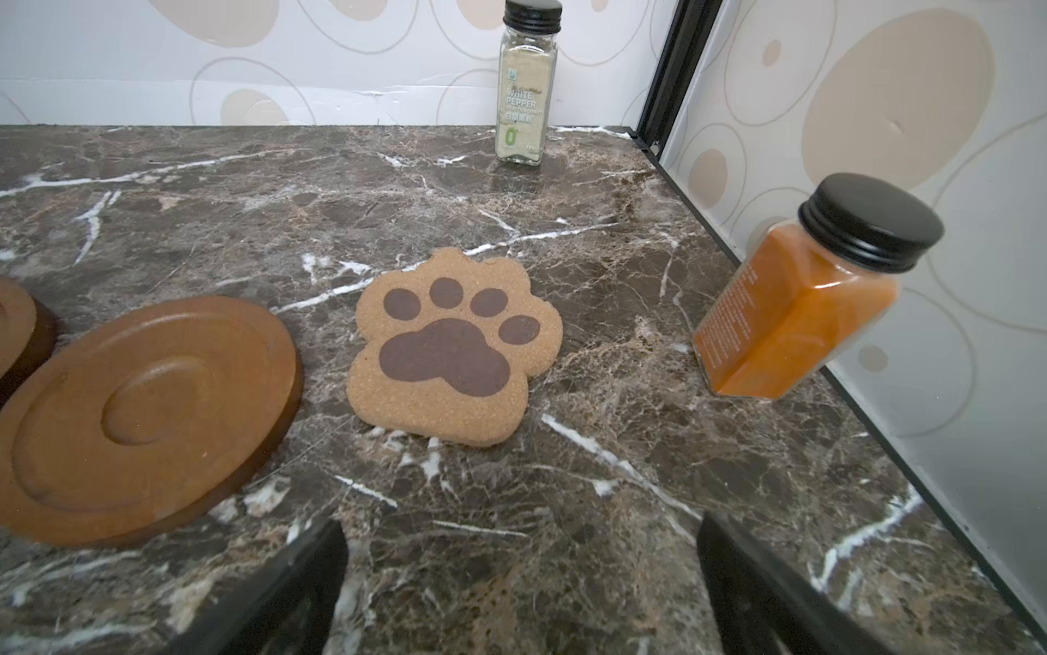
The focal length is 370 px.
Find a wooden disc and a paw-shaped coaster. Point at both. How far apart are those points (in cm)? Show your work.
Wooden disc: at (150, 417), depth ≈ 16.0 cm
Paw-shaped coaster: at (459, 333), depth ≈ 20.5 cm
Offset in the image plane ≈ 13.2 cm
Depth offset = 20.5 - 16.0 = 4.5 cm
Distance = √(offset in the image plane² + depth offset²) = √(13.2² + 4.5²) = 13.9 cm
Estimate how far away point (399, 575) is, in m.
0.140
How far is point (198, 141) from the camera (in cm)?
29.8
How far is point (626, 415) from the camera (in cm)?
19.2
